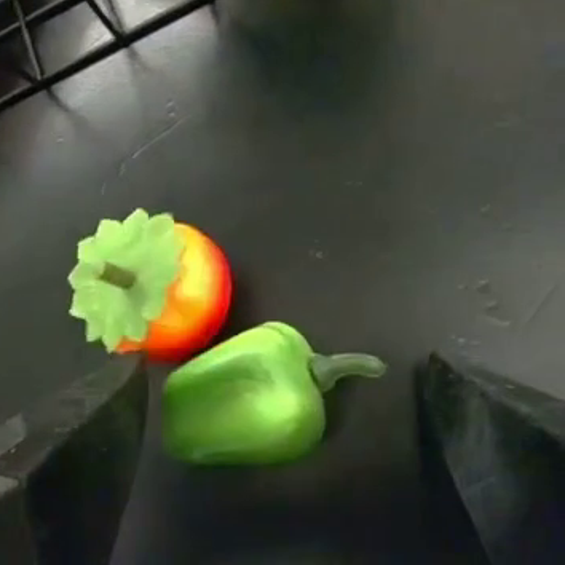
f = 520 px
After flipping this image so top swaps with bottom, is the red tomato near column 182, row 294 on the left or right? Left
Which way, left or right, should you tell someone standing in front of the camera and facing it to turn so the red tomato near column 182, row 294 is straight ahead? Right
